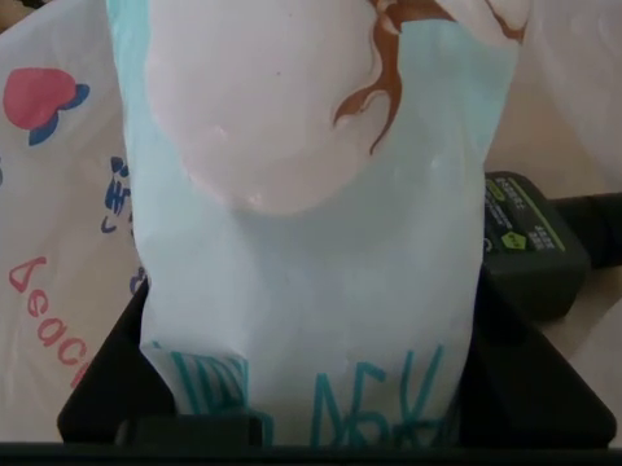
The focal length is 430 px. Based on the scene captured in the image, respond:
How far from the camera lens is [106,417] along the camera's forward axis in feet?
0.218

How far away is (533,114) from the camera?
0.192m

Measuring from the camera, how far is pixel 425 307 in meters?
0.069

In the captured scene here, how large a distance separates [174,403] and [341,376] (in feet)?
0.102

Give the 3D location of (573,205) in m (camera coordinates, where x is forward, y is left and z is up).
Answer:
(0.155, -0.092, 0.010)

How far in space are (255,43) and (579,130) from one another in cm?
16.6

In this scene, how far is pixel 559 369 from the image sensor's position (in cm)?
7.4

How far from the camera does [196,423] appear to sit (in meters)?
0.062

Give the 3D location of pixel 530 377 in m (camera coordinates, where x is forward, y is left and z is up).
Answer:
(0.072, -0.036, -0.024)

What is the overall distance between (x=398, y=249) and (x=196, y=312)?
34mm

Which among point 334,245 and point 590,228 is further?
point 590,228

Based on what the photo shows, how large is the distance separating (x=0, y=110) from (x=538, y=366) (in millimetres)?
190

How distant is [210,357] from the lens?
2.76 inches

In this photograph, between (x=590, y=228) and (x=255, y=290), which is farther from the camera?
(x=590, y=228)

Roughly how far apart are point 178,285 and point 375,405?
0.128 ft

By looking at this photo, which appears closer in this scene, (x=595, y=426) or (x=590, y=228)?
(x=595, y=426)

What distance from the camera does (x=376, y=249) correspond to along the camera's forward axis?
6.4 centimetres

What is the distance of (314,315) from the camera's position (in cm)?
6.5

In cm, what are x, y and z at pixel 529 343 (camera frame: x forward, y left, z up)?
(7.9, -3.9, -2.0)

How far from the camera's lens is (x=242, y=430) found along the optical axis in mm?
62
